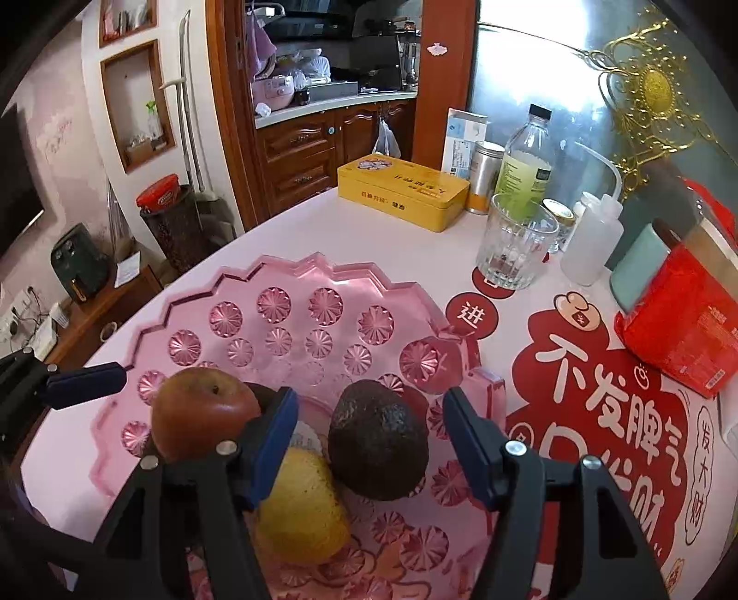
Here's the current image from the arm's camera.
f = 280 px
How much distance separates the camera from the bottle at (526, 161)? It's 28.2 cm away.
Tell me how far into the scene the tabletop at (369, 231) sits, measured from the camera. Maybe 35.8 cm.
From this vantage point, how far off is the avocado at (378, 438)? Depth: 13.5 cm.
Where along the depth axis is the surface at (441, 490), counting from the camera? The depth is 13.8 cm.
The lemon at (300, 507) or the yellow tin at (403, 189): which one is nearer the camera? It looks like the lemon is nearer.
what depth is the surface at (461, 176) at Close to 41.2 cm.
